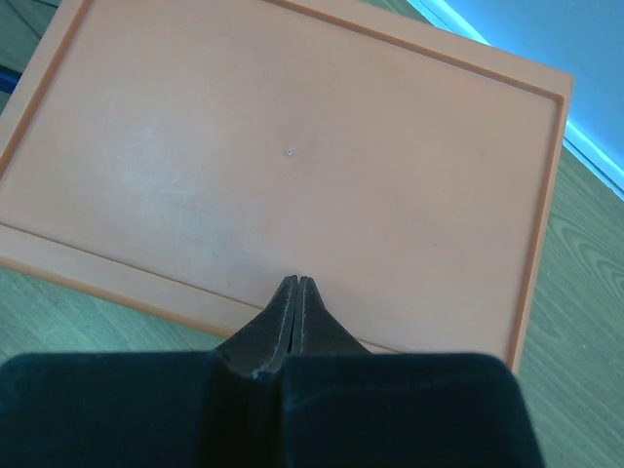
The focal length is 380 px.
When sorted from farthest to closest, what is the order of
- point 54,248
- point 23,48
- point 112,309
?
1. point 23,48
2. point 112,309
3. point 54,248

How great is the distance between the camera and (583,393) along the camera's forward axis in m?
0.303

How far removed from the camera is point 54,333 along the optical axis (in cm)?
27.4

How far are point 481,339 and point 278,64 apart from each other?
142 millimetres

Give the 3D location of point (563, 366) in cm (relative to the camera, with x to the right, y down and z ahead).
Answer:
(20.1, 10.5, 30.6)

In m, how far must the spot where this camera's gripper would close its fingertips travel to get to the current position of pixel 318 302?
0.034

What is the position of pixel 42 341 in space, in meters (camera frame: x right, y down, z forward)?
(-0.196, 0.076, 0.272)

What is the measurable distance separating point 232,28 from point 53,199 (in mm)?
102

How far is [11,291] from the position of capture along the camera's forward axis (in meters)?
0.277

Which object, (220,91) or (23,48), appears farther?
(23,48)

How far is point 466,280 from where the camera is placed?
15.6 centimetres

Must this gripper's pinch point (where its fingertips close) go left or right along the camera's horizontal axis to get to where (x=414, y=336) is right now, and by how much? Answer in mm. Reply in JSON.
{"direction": "right", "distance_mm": 45}

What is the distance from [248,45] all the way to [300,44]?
23mm

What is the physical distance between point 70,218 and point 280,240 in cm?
8.1

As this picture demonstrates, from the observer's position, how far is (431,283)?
154 millimetres

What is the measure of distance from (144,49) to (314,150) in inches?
3.30

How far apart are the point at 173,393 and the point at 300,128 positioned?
5.58 inches

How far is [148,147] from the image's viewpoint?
0.153 meters

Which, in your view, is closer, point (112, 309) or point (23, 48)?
point (112, 309)

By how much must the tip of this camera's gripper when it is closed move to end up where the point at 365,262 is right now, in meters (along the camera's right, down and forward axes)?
(0.026, -0.009, 0.004)

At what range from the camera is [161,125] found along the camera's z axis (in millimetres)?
155

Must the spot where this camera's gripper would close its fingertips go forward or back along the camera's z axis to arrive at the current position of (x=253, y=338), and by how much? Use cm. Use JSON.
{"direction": "back", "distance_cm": 6.1}

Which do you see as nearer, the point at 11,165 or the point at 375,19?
the point at 11,165

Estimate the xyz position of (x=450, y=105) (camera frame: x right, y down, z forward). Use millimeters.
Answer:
(61, -58, 170)

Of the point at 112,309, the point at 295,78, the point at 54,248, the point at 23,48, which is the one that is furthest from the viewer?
the point at 23,48

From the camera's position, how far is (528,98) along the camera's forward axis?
0.174m

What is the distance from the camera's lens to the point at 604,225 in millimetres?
332
